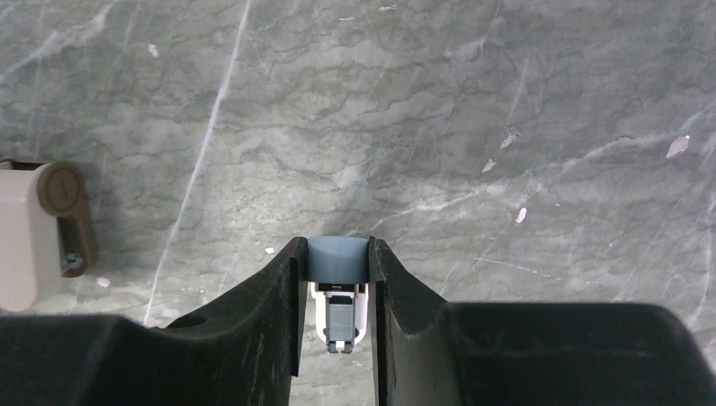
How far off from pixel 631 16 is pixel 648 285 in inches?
5.41

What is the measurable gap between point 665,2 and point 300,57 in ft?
0.501

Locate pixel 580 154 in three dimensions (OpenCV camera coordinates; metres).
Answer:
(0.104, -0.023, 0.185)

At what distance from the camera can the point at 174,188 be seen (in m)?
0.197

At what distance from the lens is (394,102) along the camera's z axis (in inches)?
7.03

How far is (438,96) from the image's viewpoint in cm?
17.7

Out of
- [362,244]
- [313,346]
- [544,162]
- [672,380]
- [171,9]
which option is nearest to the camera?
[672,380]

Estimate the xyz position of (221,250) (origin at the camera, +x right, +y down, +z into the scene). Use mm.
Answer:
(-72, 25, 209)

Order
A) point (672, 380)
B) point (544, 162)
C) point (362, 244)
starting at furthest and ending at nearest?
point (544, 162)
point (362, 244)
point (672, 380)

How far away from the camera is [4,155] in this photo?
19.3 cm

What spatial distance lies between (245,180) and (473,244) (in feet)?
0.392

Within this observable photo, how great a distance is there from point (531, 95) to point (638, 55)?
46mm

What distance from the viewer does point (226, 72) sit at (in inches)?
6.89

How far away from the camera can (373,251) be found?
0.402 feet

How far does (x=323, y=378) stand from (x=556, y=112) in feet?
0.638

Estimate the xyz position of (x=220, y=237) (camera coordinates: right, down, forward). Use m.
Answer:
(-0.072, 0.018, 0.206)

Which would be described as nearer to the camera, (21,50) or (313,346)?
(21,50)

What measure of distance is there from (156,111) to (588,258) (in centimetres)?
22.6

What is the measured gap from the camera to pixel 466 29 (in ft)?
0.545

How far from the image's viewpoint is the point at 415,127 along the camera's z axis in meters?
0.182

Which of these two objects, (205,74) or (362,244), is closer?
(362,244)

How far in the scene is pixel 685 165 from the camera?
0.186 m

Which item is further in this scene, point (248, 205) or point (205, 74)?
point (248, 205)
